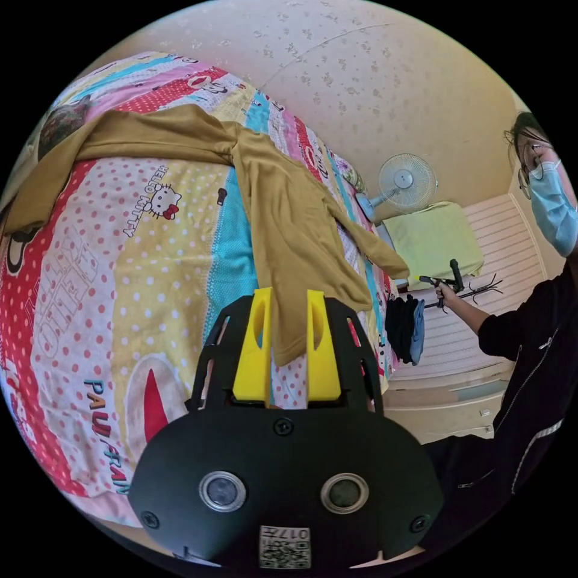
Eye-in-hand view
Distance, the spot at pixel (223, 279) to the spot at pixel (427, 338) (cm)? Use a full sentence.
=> The direct distance between the spot at pixel (223, 279) and the spot at pixel (427, 338) works out to 220.0 cm.
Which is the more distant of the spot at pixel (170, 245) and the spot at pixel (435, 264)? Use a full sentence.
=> Of the pair the spot at pixel (170, 245) and the spot at pixel (435, 264), the one farther out is the spot at pixel (435, 264).
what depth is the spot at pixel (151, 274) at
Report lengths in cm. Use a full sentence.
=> Looking through the camera, the spot at pixel (151, 274) is about 12.2 cm away.
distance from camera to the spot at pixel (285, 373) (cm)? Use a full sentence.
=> The distance from the camera to the spot at pixel (285, 373) comes out to 21.1 cm.
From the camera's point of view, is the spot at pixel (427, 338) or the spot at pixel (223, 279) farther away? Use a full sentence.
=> Between the spot at pixel (223, 279) and the spot at pixel (427, 338), the object deeper in the scene is the spot at pixel (427, 338).
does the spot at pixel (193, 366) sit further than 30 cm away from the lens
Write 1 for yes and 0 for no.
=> 0
